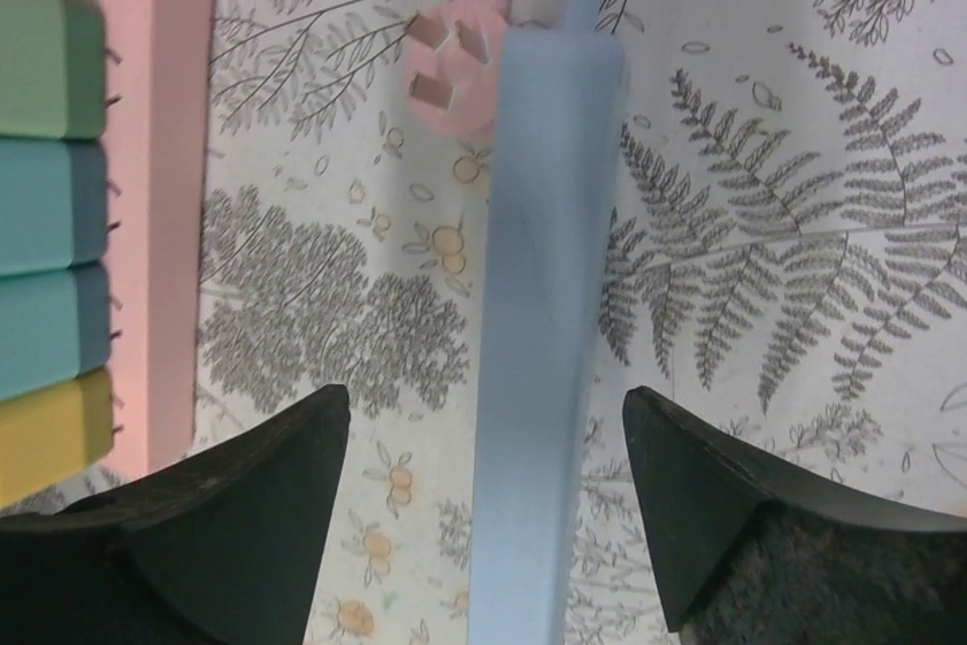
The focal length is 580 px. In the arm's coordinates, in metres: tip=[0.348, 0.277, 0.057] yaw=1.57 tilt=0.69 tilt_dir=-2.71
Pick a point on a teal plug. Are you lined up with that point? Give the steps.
Teal plug: at (15, 332)
Spot straight below the gripper: (490, 395)
Offset right in the image ≈ -0.152 m
Offset up in the image ≈ 0.010 m
Image right, in the arm's axes = (cos(yaw), sin(yaw)) = (cos(1.57), sin(1.57)) = (0.001, 1.000)
Image up, in the arm's axes = (-sin(yaw), cos(yaw)) = (-1.000, 0.001)
Move = offset right × image right + offset up × image up = -0.152 × (0.001, 1.000) + 0.010 × (-1.000, 0.001) = (-0.010, -0.152) m
New position = tip + move = (0.348, 0.277) + (-0.010, -0.152) = (0.338, 0.125) m
Distance to move = √((-0.010)² + (-0.152)²) = 0.152 m
Lined up (within 0.02 m)? 0.152 ≥ 0.02, so no
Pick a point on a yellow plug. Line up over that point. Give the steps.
Yellow plug: at (19, 444)
Spot straight below the gripper: (490, 395)
Offset right in the image ≈ -0.162 m
Offset up in the image ≈ -0.030 m
Image right, in the arm's axes = (cos(yaw), sin(yaw)) = (cos(1.57), sin(1.57)) = (0.001, 1.000)
Image up, in the arm's axes = (-sin(yaw), cos(yaw)) = (-1.000, 0.001)
Move = offset right × image right + offset up × image up = -0.162 × (0.001, 1.000) + (-0.030) × (-1.000, 0.001) = (0.030, -0.162) m
New position = tip + move = (0.348, 0.277) + (0.030, -0.162) = (0.378, 0.115) m
Distance to move = √(0.030² + (-0.162)²) = 0.165 m
Lined up before moving (within 0.02 m)? 0.165 ≥ 0.02, so no
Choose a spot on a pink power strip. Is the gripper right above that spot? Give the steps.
Pink power strip: at (164, 375)
Spot straight below the gripper: (490, 395)
Offset right in the image ≈ -0.145 m
Offset up in the image ≈ -0.019 m (measured in the arm's xy plane; from this camera angle, the point appears above the landing spot)
Image right, in the arm's axes = (cos(yaw), sin(yaw)) = (cos(1.57), sin(1.57)) = (0.001, 1.000)
Image up, in the arm's axes = (-sin(yaw), cos(yaw)) = (-1.000, 0.001)
Move = offset right × image right + offset up × image up = -0.145 × (0.001, 1.000) + (-0.019) × (-1.000, 0.001) = (0.019, -0.145) m
New position = tip + move = (0.348, 0.277) + (0.019, -0.145) = (0.367, 0.132) m
Distance to move = √(0.019² + (-0.145)²) = 0.146 m
Lined up (within 0.02 m)? 0.146 ≥ 0.02, so no
